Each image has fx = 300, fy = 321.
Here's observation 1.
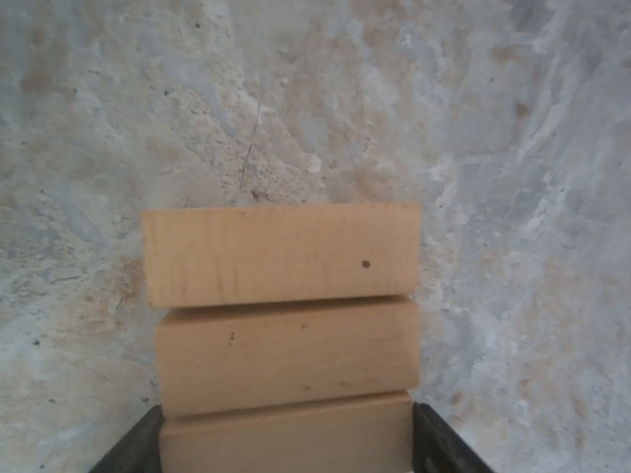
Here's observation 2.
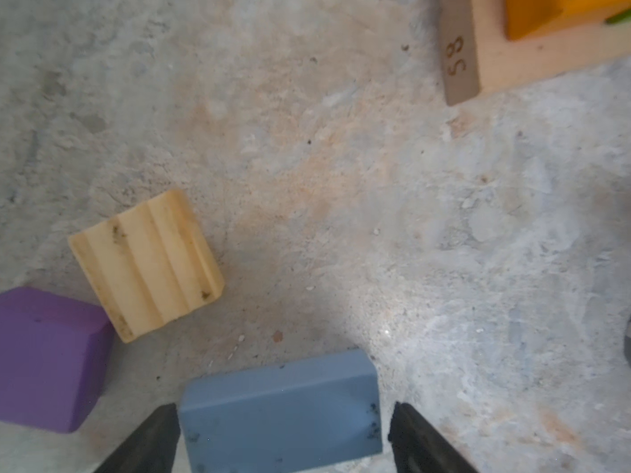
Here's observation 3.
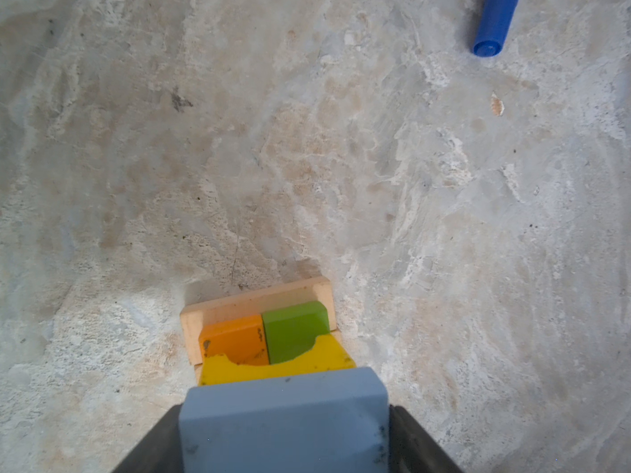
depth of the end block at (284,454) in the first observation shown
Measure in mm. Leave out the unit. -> 83
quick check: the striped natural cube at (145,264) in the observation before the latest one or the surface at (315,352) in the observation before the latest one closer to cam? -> striped natural cube at (145,264) in the observation before the latest one
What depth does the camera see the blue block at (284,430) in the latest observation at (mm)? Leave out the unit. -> 87
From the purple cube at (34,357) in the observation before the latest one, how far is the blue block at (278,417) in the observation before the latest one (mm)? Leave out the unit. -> 68
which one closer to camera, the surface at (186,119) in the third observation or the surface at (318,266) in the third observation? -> surface at (186,119) in the third observation
